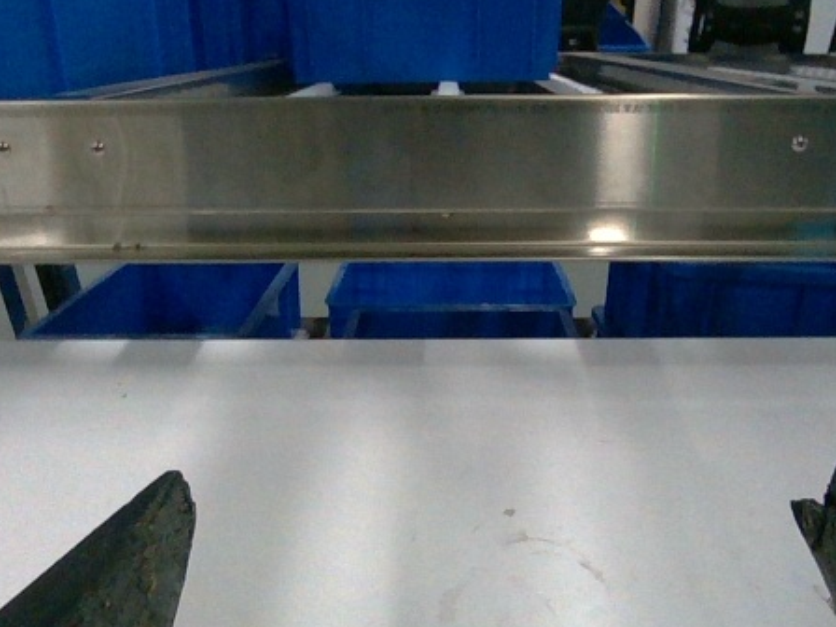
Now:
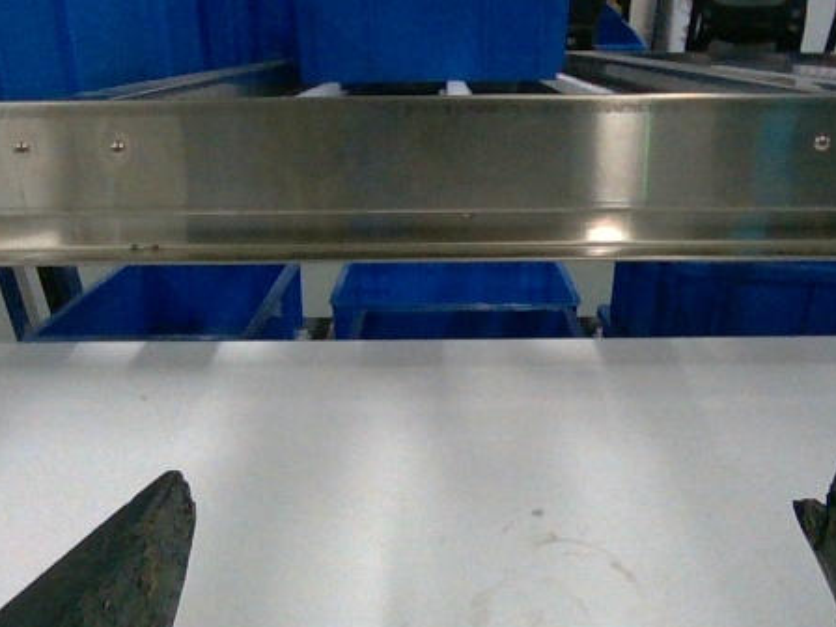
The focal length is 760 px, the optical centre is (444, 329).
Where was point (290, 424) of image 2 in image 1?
[269, 422]
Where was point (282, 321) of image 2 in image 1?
[279, 321]
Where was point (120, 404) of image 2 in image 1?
[102, 401]
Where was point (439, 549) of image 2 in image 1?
[410, 547]
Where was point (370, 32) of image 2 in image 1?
[363, 33]
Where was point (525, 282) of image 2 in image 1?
[522, 283]
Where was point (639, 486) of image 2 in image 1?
[613, 486]
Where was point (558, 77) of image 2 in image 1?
[552, 77]
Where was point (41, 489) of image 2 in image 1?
[21, 485]
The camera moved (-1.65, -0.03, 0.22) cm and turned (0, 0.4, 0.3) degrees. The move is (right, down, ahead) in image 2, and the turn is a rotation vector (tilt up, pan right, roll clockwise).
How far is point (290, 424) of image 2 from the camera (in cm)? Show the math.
Same point in image 1: (269, 422)
Lens distortion: small
With the camera's turn undone = (269, 422) rotated by (0, -0.4, -0.3) degrees = (264, 423)
Disparity in x = 264 - 290 = -26 px
Pixels from centre = 264 - 444 = -180 px
Depth = (focal length × move right - pixels from centre × move ahead) / disparity = (760 × (-1.65) - (-180) × 0.22) / (-26) = (-1254 - (-39.6)) / (-26) = -1214.4 / (-26) = 46.7 cm
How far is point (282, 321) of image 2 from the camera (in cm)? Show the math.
Same point in image 1: (279, 321)
Lens distortion: small
With the camera's turn undone = (279, 321) rotated by (0, -0.4, -0.3) degrees = (273, 322)
Disparity in x = 273 - 282 = -9 px, too small to triangulate
Estimated depth ≈ 129.1 cm
